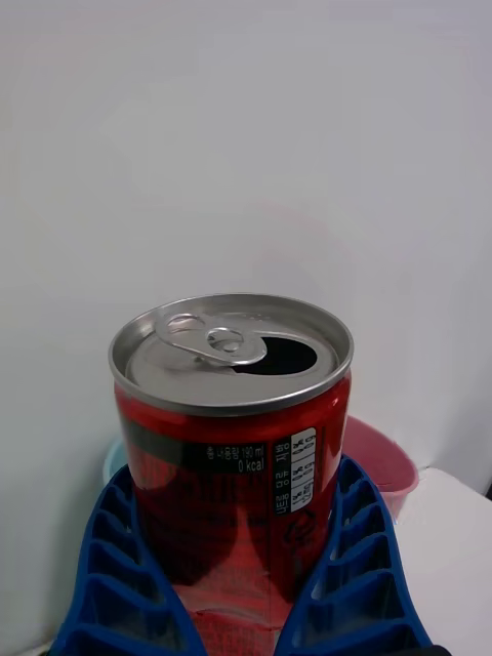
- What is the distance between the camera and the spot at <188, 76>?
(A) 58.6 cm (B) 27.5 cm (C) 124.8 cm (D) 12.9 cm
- B
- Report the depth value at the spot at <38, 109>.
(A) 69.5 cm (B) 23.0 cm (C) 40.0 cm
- B
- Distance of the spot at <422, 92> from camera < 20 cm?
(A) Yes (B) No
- B
